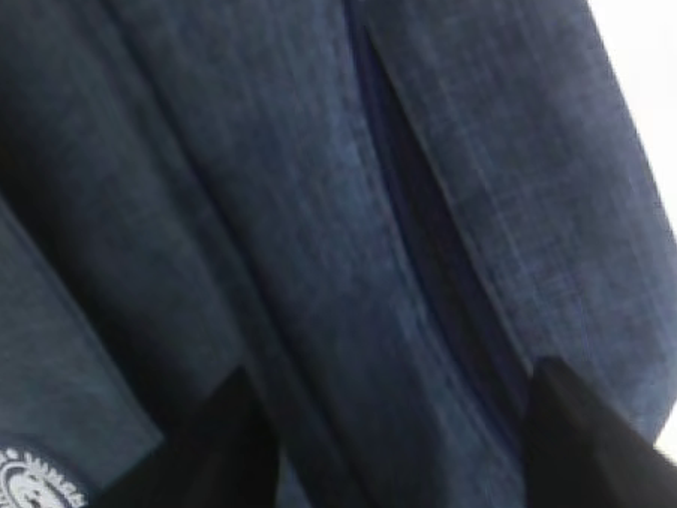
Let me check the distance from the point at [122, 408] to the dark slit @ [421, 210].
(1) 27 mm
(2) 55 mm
(2)
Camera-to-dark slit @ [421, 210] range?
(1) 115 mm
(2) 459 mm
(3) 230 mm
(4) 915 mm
(1)
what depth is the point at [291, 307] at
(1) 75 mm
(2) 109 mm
(2)
